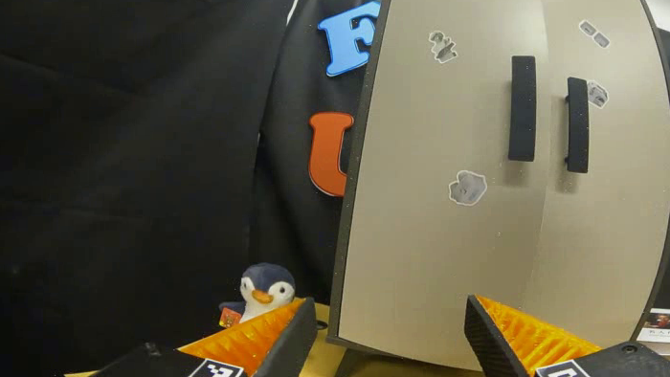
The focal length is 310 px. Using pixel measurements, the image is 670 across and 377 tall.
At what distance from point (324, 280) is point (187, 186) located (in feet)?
1.965

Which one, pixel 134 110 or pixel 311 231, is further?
pixel 311 231

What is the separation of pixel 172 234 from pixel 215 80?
0.536m

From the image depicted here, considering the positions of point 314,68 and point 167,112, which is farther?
point 314,68

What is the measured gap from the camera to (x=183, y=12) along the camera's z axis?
666 mm

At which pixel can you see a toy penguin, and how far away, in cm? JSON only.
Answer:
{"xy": [264, 291], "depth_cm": 59.6}

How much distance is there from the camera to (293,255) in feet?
3.622

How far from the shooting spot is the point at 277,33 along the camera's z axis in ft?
3.571

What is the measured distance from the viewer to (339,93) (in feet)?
3.330

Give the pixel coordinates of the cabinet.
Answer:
(510, 144)

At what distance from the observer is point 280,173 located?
109.1 cm

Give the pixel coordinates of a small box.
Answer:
(667, 331)

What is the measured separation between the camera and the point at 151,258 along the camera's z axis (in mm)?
714

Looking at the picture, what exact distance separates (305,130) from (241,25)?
1.633 feet

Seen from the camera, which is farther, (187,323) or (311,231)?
(311,231)

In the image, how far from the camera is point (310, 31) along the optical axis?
106.2 cm

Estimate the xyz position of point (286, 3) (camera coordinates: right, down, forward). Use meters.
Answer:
(-0.253, -0.891, 1.091)

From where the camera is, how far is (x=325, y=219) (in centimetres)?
104.8

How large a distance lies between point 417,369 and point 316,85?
1.017m

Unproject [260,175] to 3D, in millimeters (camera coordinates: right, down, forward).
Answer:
(-278, -51, 1119)
